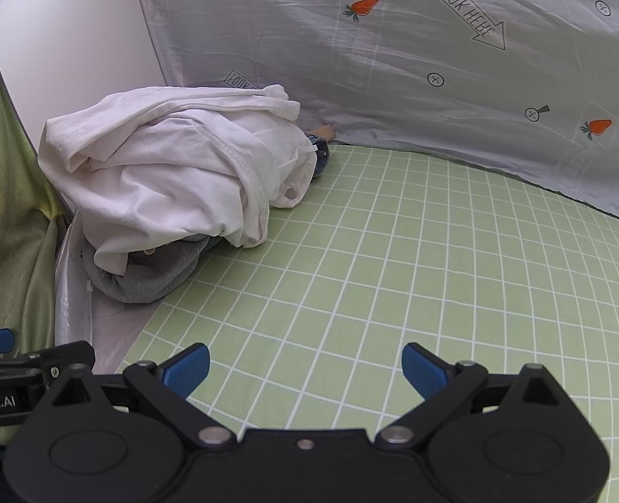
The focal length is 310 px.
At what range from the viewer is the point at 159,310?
0.36 metres

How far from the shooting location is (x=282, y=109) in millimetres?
376

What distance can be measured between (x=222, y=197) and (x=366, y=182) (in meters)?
0.28

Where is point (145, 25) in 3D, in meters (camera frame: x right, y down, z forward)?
(-0.377, -0.533, 0.500)

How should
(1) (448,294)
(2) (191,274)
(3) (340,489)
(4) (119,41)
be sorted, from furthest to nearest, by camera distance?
(4) (119,41), (2) (191,274), (1) (448,294), (3) (340,489)

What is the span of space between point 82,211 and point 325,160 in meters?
0.41

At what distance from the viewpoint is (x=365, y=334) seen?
305mm

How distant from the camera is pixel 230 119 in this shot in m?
0.34

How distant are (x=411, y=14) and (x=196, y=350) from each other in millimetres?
544

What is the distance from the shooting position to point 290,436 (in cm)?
5.4

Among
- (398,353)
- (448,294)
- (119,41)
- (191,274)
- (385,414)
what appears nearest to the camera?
(385,414)

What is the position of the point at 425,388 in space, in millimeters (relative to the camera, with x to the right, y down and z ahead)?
(41, 48, 95)

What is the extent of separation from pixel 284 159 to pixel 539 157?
47.8cm

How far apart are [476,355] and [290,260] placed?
250mm

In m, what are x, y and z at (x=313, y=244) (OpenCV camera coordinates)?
(0.006, -0.010, 0.412)

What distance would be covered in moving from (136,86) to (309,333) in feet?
2.12

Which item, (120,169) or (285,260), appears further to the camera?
(285,260)

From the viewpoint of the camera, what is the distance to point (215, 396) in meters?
0.27

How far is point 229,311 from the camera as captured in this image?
34.6 centimetres

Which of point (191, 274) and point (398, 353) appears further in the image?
point (191, 274)

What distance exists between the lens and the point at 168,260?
0.36 metres

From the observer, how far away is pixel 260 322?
0.33m

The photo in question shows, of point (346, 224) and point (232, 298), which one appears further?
point (346, 224)
